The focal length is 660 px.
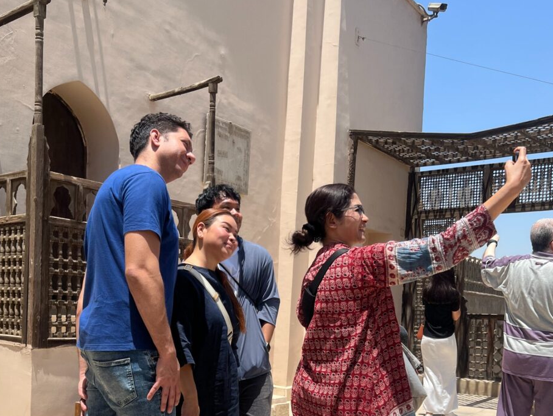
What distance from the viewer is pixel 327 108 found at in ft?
29.0

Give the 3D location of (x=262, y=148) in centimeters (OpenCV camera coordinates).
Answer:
(-17, -73, 817)

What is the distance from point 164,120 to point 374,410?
3.97 ft

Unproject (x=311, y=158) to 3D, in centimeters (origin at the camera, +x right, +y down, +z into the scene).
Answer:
(47, -67, 882)

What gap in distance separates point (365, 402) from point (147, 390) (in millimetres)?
707

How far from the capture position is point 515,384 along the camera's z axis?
14.5 feet

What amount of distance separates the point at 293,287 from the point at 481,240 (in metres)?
6.48

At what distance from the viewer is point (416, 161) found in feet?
34.3

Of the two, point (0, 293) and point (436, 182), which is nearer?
point (0, 293)

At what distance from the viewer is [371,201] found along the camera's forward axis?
32.2 feet

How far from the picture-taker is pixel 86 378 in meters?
2.27

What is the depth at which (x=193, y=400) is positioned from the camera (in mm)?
2180

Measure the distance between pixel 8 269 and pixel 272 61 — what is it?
15.7 feet

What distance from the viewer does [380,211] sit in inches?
394

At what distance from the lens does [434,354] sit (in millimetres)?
7319

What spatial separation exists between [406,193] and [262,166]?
343 cm

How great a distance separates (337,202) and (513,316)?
2.66m

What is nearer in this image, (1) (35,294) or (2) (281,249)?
(1) (35,294)

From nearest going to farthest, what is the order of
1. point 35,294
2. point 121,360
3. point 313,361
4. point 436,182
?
point 121,360, point 313,361, point 35,294, point 436,182

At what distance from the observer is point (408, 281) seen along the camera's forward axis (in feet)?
6.94

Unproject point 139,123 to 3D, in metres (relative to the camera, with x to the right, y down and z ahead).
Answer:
(-0.49, -0.30, 2.35)

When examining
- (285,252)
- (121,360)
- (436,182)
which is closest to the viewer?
(121,360)

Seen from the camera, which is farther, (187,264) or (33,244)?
(33,244)
